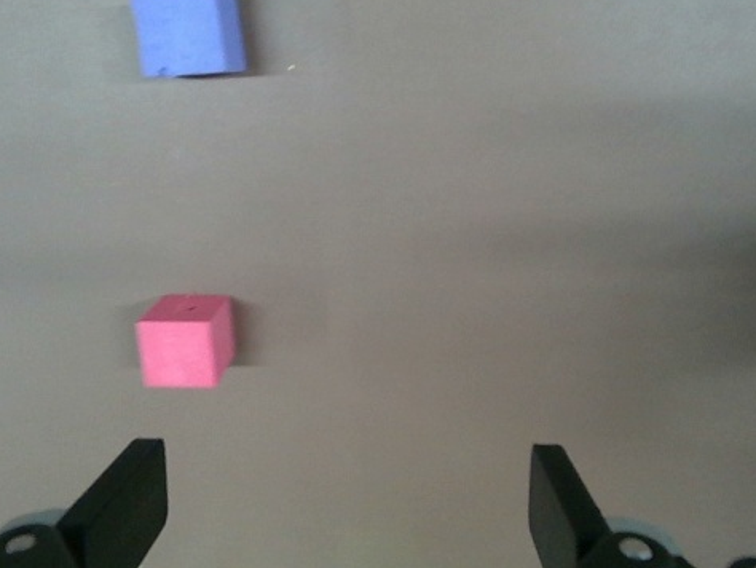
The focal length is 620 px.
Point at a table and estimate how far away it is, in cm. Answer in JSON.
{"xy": [590, 174], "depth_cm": 51.4}
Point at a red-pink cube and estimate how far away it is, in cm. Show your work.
Location: (187, 342)
Edges: (136, 341), (235, 341)
Size in the image = 235 - 136 = 99 px
Actual size ≈ 8.5 cm
Distance from the camera = focal length × actual size / size in the image = 620 × 8.5 / 99 = 53.2 cm
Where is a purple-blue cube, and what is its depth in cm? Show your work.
Location: (189, 32)
Edges: (137, 36), (242, 27)
Size in the image = √((242 - 137)² + (36 - 27)²) = 105 px
Actual size ≈ 7.8 cm
Distance from the camera = focal length × actual size / size in the image = 620 × 7.8 / 105 = 46.1 cm
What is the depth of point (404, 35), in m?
0.487
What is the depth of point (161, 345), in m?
0.503
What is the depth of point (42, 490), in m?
0.614
